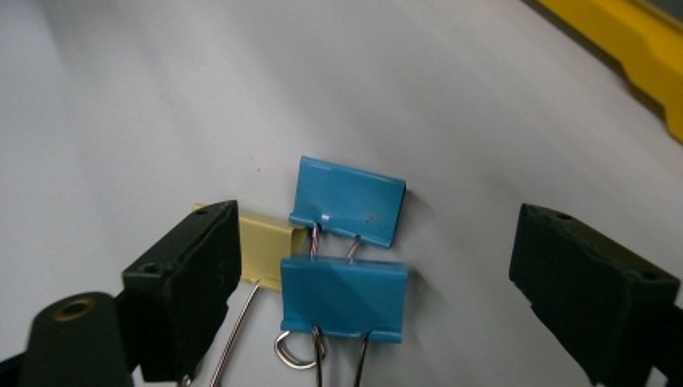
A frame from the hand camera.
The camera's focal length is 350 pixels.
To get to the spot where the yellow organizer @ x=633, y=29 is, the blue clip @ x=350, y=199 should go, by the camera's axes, 0.109m to the right, 0.065m up and 0.001m forward.
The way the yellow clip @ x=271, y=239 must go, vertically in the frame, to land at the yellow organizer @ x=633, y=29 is up.
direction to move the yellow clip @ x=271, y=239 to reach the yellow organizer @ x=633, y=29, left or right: right
